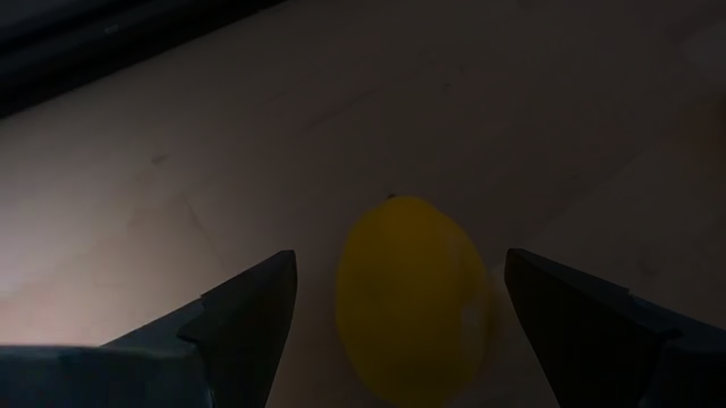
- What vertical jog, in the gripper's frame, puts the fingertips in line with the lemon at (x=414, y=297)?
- Down by 0.1 inches.
